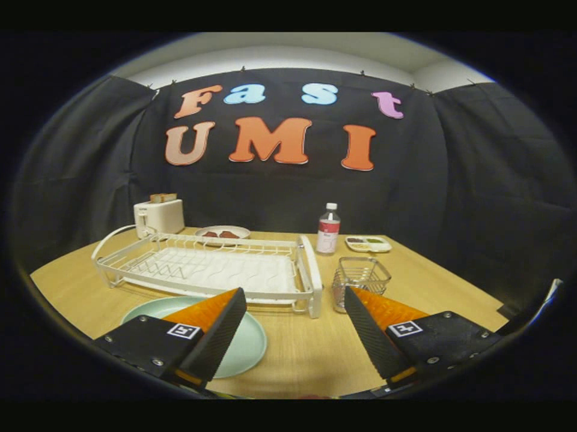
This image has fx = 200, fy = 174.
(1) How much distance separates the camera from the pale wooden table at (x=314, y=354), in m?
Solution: 0.194m
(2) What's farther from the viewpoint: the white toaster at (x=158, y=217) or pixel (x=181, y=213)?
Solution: pixel (x=181, y=213)
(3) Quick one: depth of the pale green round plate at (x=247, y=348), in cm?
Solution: 18.6cm
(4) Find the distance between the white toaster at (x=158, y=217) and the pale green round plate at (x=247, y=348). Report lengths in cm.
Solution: 56.7cm
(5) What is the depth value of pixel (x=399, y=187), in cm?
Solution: 80.4cm
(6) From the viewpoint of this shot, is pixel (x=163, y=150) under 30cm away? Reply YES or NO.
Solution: NO
